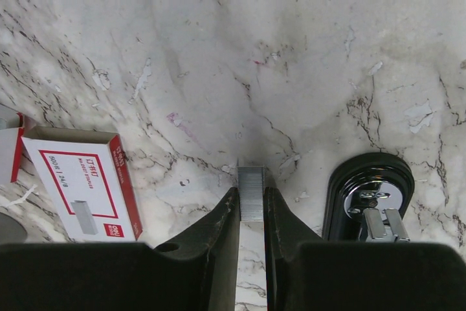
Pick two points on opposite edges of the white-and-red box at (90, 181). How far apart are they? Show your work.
Actual size ≈ 4.2 cm
Edge pixels: (48, 192), (127, 173)
Size in pixels = √((127 - 48)² + (192 - 173)²) = 81 px
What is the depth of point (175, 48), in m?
0.110
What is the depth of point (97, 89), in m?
0.121
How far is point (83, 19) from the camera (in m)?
0.105
